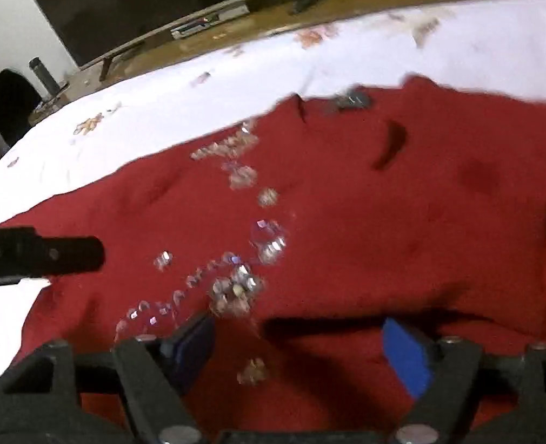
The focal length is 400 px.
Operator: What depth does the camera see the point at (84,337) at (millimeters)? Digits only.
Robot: 250
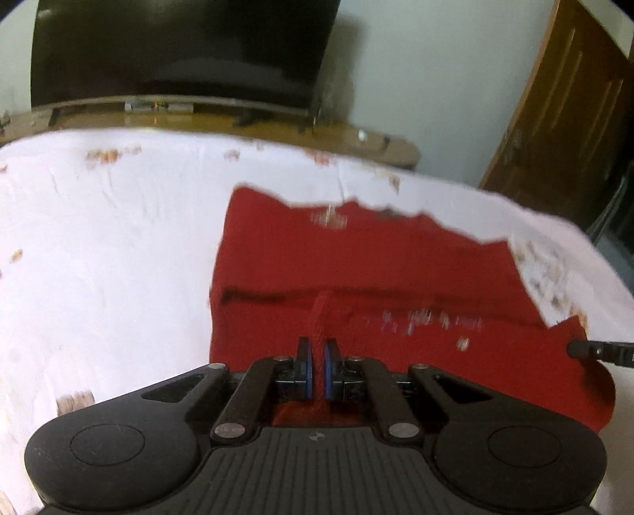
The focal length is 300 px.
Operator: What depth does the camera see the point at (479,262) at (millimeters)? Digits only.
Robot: 361
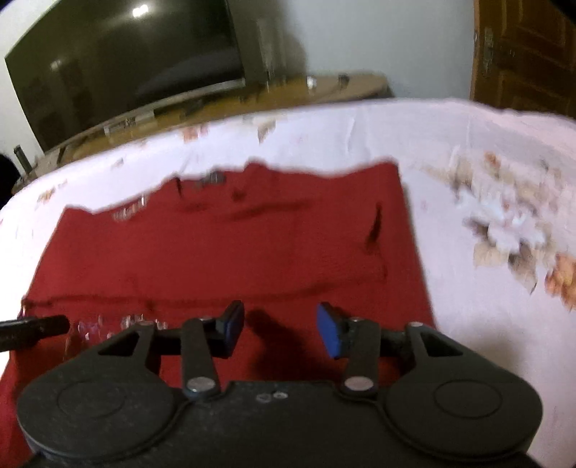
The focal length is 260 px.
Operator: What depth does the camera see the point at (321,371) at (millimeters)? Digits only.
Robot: 144
